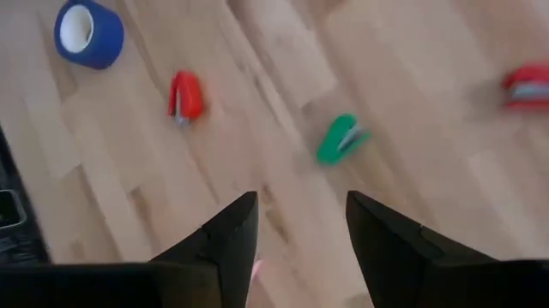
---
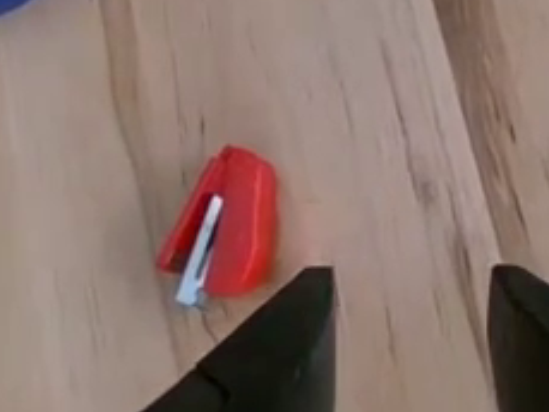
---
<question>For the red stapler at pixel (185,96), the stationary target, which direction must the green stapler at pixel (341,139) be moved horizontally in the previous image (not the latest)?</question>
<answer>Left.</answer>
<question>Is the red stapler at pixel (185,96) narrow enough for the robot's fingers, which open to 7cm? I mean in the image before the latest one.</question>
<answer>Yes.</answer>
